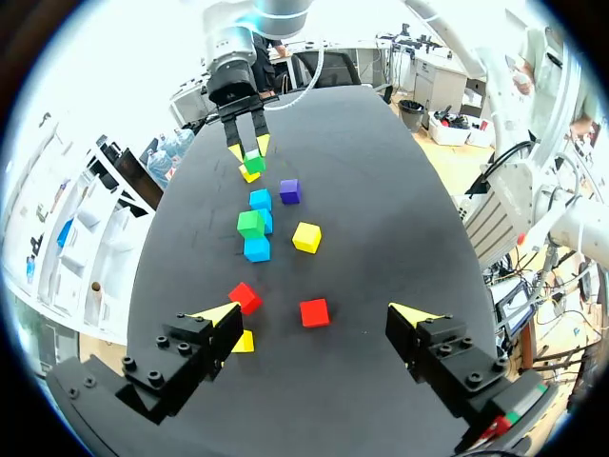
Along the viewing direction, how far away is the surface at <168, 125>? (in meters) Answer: The depth is 1.975 m.
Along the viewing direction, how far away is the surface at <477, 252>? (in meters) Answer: The depth is 0.525 m.
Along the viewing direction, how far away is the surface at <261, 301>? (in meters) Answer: The depth is 0.266 m.
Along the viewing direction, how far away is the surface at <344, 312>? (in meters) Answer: The depth is 0.245 m.
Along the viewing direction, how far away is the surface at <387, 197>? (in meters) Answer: The depth is 0.330 m.
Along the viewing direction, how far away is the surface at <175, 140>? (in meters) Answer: The depth is 1.552 m.
